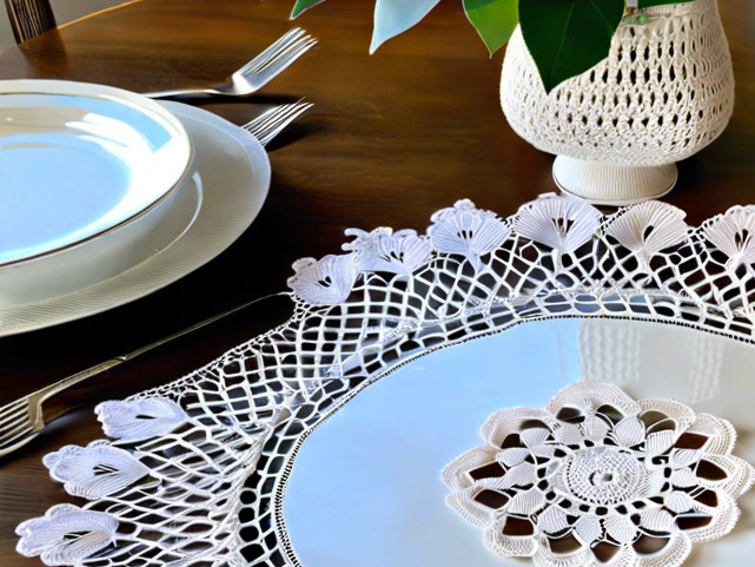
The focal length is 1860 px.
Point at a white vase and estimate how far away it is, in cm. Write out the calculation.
Location: (627, 105)
Endpoints: (538, 149), (726, 54)
Apparent size = √((726 − 538)² + (149 − 54)²) = 211 px
Physical size ≈ 13.6 cm
Distance from the camera = focal length × physical size ÷ apparent size = 1860 × 13.6 ÷ 211 = 119.9 cm
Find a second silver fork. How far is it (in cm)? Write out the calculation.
Location: (250, 70)
Endpoints: (152, 99), (316, 41)
Apparent size = √((316 − 152)² + (99 − 41)²) = 174 px
Physical size ≈ 13.0 cm
Distance from the camera = focal length × physical size ÷ apparent size = 1860 × 13.0 ÷ 174 = 139.0 cm
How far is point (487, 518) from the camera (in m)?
1.017
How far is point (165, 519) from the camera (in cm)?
101.6
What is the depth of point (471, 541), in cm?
100.6
